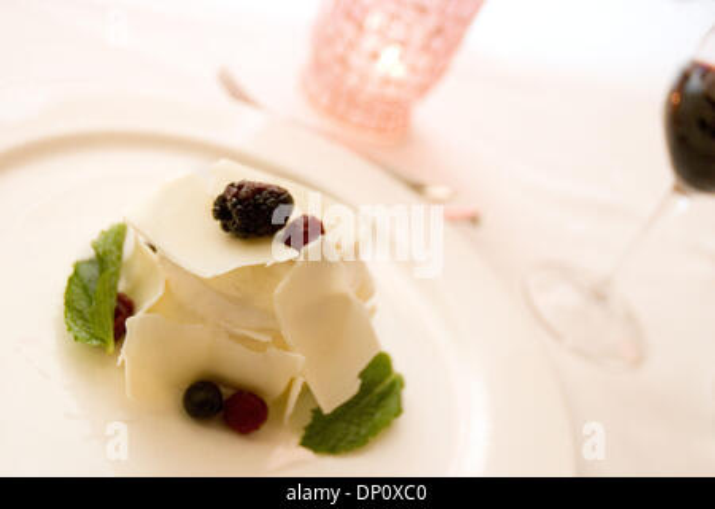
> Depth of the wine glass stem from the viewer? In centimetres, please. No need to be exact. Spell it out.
forty-three centimetres
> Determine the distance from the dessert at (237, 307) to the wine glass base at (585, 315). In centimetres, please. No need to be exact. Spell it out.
eighteen centimetres
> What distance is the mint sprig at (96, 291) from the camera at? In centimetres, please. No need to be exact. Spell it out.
thirty-two centimetres
